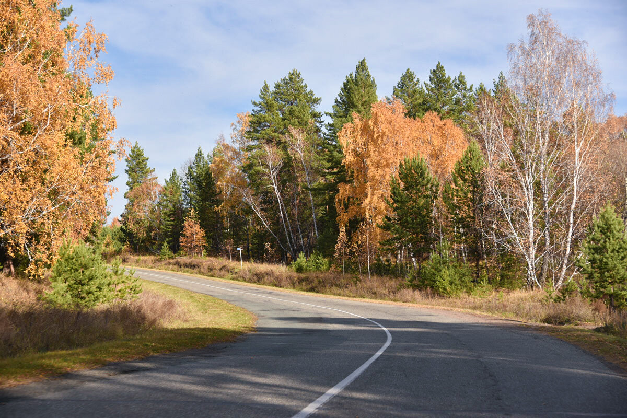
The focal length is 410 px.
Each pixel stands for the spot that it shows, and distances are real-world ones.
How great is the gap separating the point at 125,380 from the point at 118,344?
3991 millimetres

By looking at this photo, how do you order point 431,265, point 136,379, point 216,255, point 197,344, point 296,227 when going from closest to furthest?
point 136,379 < point 197,344 < point 431,265 < point 296,227 < point 216,255

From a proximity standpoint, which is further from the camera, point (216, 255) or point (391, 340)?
point (216, 255)

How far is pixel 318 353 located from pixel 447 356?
2.48 metres

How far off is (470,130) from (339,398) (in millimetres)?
44439

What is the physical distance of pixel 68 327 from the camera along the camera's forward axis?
1148 cm

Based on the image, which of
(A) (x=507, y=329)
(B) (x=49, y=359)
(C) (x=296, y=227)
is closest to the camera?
(B) (x=49, y=359)

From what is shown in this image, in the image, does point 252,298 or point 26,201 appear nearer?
point 26,201

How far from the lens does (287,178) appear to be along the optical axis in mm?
47562

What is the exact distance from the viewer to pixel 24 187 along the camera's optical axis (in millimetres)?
16297

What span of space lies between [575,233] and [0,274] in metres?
32.5

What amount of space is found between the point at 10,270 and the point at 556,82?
31.9m

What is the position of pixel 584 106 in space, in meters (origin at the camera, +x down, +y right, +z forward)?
(-6.04, 15.93, 24.25)

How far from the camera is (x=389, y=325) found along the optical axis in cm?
1331

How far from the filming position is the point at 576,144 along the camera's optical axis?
23531 millimetres

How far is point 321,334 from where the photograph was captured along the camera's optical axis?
39.2 feet

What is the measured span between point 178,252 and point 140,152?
88.0 ft

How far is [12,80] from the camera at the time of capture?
15898mm

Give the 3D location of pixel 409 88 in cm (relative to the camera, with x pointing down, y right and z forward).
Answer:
(-1531, 1214, 5222)

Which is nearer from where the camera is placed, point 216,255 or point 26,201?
point 26,201

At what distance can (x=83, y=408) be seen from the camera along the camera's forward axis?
14.6 feet

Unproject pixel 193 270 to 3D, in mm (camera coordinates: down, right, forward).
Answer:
(6933, -13486, 46188)

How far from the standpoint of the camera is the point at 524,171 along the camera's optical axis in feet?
82.1
